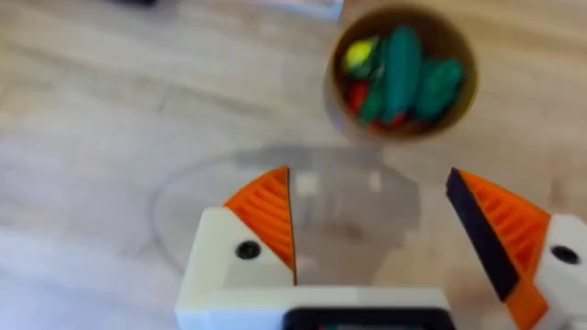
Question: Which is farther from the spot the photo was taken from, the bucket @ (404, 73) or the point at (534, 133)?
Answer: The point at (534, 133)

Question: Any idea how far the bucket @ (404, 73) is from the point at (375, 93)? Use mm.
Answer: 30 mm

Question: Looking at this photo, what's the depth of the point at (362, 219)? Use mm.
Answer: 405 mm

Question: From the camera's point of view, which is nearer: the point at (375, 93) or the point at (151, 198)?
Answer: The point at (375, 93)

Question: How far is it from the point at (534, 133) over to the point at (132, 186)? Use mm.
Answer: 497 mm

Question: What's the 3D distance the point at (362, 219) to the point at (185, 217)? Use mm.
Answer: 214 mm

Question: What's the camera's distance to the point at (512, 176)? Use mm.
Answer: 408 mm

